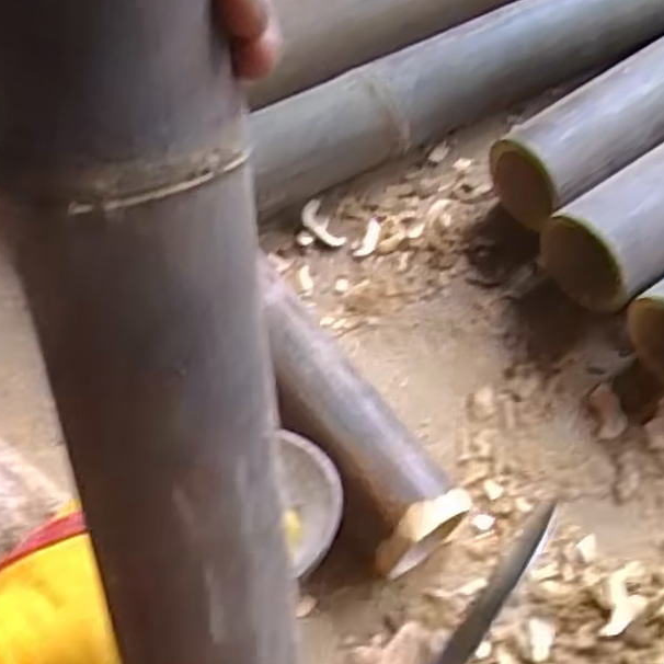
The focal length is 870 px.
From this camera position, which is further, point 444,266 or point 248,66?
point 444,266

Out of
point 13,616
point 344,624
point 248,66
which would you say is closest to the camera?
point 248,66

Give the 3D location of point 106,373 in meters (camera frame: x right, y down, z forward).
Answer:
(-0.054, 0.010, 0.217)

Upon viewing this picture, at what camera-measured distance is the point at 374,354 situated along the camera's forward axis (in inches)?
21.99

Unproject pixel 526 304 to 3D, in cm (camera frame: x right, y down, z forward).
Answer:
(12.7, -1.8, 56.2)

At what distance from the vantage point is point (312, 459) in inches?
16.71

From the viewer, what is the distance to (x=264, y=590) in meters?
0.27

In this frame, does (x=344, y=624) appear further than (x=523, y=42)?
No

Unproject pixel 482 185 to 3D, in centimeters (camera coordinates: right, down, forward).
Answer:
(10.8, -10.5, 61.1)

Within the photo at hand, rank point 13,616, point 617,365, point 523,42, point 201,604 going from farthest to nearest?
point 523,42 > point 617,365 > point 13,616 > point 201,604

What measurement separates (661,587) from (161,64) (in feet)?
1.30

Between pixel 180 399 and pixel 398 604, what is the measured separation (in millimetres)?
296

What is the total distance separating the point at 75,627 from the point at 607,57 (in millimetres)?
491

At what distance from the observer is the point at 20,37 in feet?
0.57

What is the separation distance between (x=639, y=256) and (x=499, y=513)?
0.555ft

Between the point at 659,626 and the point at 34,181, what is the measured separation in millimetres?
393

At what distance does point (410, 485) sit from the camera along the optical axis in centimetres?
45.3

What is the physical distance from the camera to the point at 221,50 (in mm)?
190

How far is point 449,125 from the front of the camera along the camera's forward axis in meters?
0.61

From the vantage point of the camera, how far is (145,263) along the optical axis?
0.19 meters

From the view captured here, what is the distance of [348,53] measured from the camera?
60.9 centimetres

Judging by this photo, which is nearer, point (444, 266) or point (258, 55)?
point (258, 55)

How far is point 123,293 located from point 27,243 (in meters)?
0.02
